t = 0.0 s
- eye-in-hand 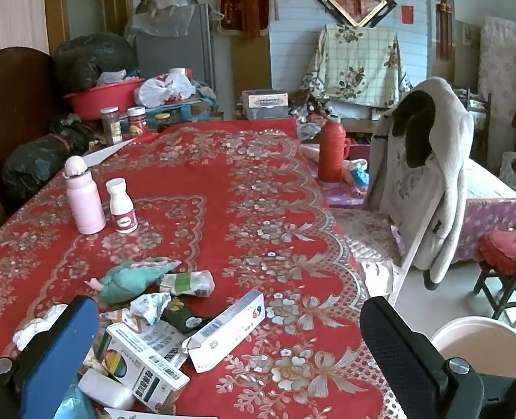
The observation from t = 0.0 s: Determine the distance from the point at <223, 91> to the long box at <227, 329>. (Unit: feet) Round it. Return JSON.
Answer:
{"value_ft": 9}
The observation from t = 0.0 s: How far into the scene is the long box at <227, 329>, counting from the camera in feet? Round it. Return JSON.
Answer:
{"value_ft": 1}
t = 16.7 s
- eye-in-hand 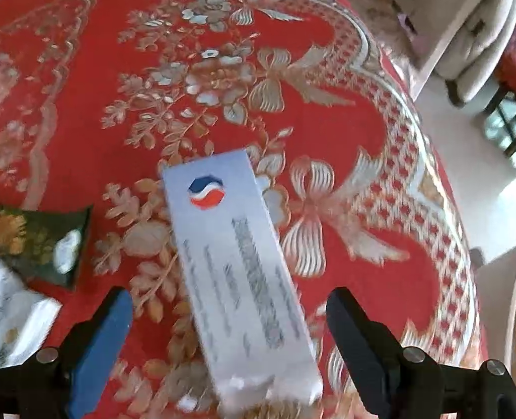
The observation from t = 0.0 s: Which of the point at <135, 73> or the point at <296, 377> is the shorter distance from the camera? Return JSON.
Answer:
{"value": "point at <296, 377>"}
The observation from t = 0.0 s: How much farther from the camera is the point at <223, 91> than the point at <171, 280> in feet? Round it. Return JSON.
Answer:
{"value_ft": 8}
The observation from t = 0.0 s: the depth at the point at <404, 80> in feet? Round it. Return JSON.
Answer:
{"value_ft": 9}
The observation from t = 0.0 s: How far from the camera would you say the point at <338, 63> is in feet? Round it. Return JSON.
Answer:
{"value_ft": 9}
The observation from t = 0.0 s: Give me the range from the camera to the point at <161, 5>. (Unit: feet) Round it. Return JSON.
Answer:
{"value_ft": 6}
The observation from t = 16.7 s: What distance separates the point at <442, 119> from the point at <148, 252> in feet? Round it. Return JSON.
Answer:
{"value_ft": 4}
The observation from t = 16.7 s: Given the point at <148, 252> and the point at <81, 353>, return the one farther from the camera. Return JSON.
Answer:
{"value": "point at <148, 252>"}
